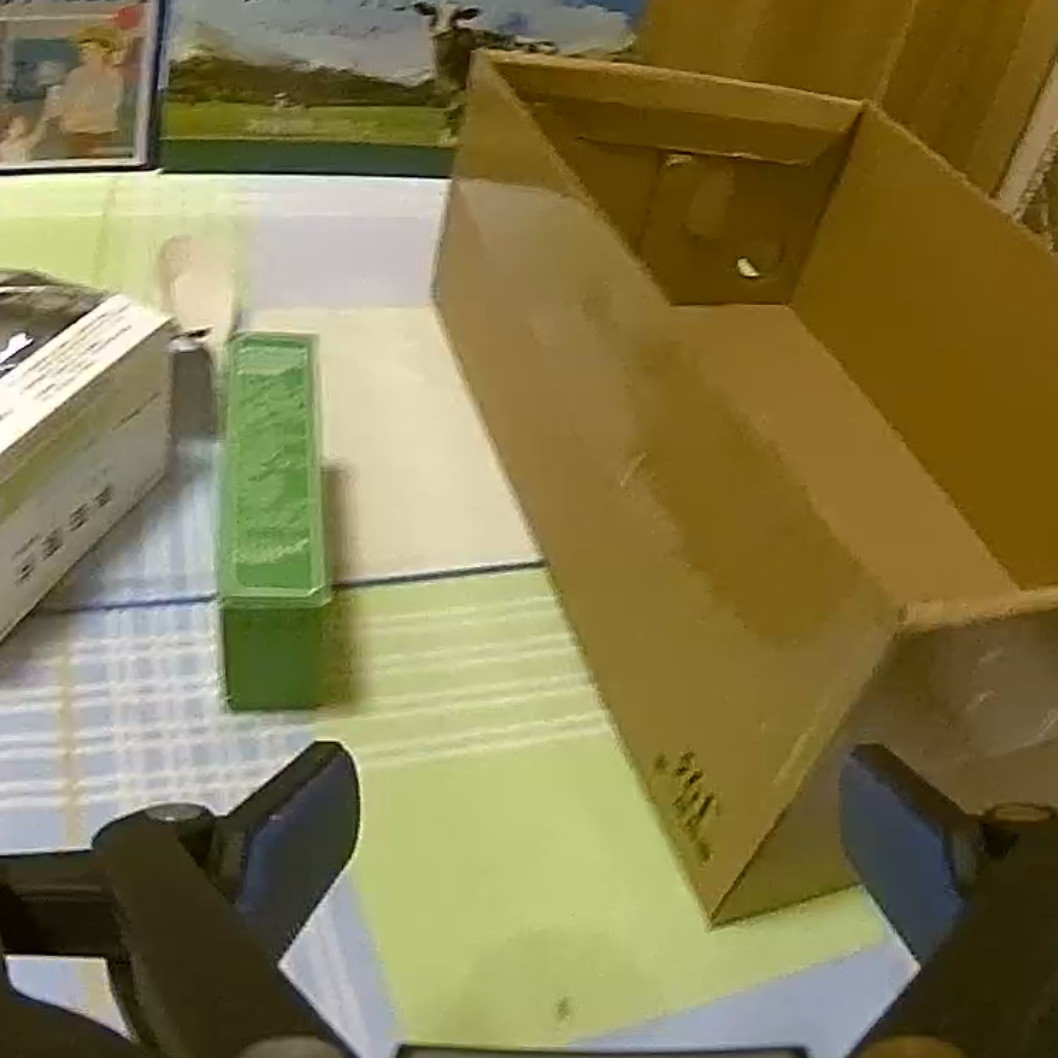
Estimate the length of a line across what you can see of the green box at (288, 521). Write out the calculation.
Physical span: about 3.0 cm
Edge pixels: (220, 521), (325, 521)
Span in pixels = 325 - 220 = 105 px
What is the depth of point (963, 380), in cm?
46.4
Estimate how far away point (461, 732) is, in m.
0.318
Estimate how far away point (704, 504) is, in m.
0.270
